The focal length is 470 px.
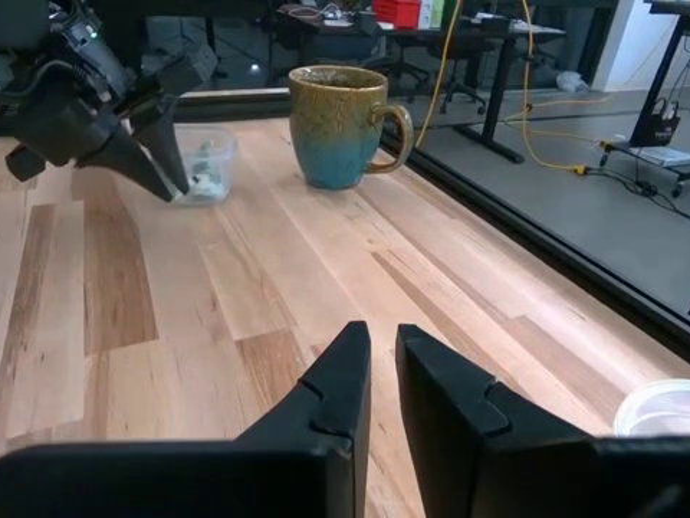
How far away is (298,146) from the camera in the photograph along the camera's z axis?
490 mm

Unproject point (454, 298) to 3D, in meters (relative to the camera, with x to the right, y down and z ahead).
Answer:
(0.086, 0.031, 0.368)

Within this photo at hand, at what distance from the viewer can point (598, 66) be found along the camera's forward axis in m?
4.50

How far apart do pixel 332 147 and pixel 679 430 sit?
0.36 metres

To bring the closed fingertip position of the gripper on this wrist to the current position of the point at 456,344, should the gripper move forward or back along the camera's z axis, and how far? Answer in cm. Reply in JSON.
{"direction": "forward", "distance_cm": 21.5}

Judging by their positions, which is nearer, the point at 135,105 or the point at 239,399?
the point at 239,399

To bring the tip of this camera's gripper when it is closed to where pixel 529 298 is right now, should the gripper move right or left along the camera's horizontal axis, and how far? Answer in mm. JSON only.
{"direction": "right", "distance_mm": 138}

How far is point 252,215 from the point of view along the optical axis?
1.493ft

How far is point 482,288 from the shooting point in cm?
38.2

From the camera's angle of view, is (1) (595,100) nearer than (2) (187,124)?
No

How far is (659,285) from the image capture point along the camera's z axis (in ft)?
6.64

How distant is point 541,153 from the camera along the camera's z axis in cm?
333.6

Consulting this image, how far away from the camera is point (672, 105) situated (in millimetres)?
3194

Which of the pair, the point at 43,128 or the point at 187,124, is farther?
the point at 187,124

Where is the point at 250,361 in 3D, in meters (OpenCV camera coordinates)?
(-0.060, 0.065, 0.296)

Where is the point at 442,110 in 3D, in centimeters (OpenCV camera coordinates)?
(79.0, -121.3, 380.7)

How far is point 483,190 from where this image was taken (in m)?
0.51

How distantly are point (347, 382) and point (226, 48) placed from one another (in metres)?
3.61

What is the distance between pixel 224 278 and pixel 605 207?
2.81m

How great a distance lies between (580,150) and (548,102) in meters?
1.10

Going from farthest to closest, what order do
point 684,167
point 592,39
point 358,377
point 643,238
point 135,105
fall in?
1. point 592,39
2. point 684,167
3. point 643,238
4. point 135,105
5. point 358,377

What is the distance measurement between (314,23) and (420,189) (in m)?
2.05

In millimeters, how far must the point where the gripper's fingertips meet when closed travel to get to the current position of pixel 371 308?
241

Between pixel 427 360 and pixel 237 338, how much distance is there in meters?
0.25

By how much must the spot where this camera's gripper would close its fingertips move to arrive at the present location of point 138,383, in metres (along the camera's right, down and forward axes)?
(-0.132, 0.055, 0.165)

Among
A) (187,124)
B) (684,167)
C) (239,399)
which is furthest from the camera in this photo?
(684,167)

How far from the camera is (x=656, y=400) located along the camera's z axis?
23.0 cm
